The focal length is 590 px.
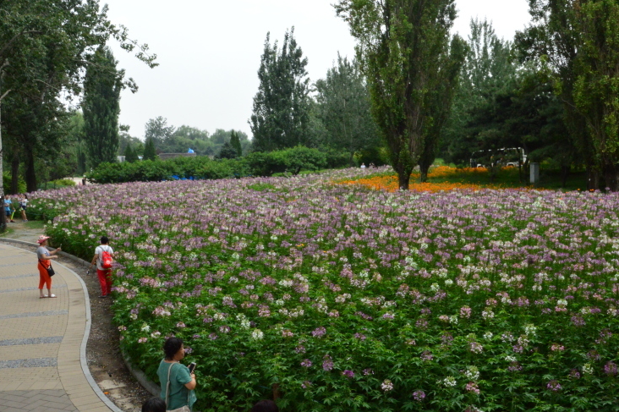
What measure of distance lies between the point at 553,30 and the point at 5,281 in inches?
937

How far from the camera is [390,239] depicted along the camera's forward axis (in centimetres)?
1314

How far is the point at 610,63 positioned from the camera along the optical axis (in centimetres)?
2177

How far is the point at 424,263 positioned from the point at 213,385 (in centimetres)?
514

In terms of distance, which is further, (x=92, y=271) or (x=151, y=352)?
(x=92, y=271)

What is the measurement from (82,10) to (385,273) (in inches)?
1122

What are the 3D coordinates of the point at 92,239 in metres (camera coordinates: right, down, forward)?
(-6.65, 1.04, 17.99)

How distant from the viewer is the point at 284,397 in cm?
682

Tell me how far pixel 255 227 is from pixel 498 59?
117ft

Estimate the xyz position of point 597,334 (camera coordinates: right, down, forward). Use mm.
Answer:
(3606, 1611, 7486)

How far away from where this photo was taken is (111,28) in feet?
91.9

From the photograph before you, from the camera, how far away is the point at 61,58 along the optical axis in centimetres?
2729

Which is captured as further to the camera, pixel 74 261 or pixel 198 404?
pixel 74 261

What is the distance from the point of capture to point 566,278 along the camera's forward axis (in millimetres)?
9970

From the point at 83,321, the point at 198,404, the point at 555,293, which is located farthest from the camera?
the point at 83,321

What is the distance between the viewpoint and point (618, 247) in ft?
37.3

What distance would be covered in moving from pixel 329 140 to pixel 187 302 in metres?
46.9

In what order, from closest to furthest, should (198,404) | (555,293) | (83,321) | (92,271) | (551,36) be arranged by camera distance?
(198,404) → (555,293) → (83,321) → (92,271) → (551,36)

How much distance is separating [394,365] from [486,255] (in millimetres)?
5164

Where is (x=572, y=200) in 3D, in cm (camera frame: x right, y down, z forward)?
(721, -14, 1635)

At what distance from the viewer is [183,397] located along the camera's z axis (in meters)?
6.00

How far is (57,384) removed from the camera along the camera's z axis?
8.83 metres

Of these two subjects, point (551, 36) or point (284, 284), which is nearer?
point (284, 284)
